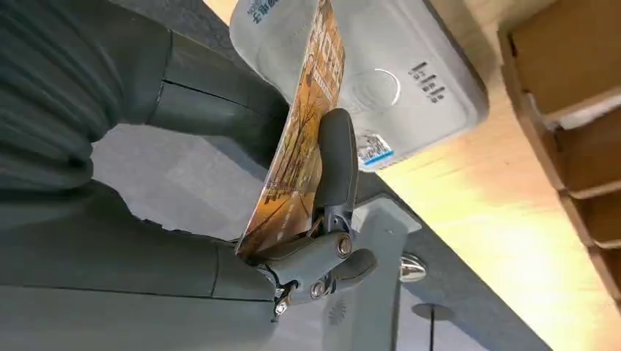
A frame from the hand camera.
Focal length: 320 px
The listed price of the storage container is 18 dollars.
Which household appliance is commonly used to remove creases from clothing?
An iron

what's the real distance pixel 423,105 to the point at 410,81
~16 mm.

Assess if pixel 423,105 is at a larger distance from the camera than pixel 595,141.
Yes.

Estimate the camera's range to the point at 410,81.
~158 mm.

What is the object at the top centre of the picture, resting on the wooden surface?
It is a translucent plastic container.

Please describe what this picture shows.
A dark robotic gripper holds a thin, printed item beside a wooden surface on which a plastic container and a brown compartmented box are placed.

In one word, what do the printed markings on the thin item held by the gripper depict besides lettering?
Trees

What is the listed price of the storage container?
18 dollars

